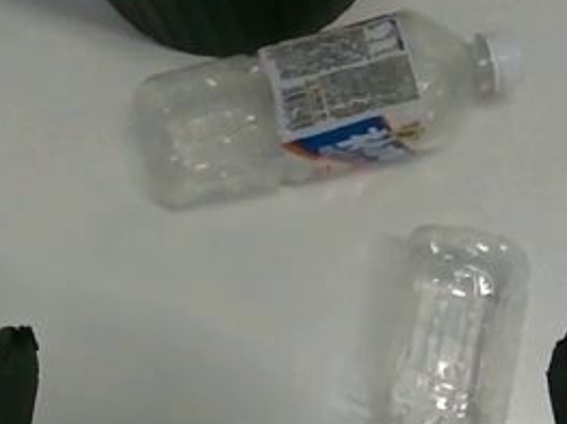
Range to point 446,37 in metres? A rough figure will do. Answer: 0.43
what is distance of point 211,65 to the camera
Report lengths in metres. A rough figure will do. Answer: 0.43
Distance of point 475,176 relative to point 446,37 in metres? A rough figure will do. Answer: 0.08
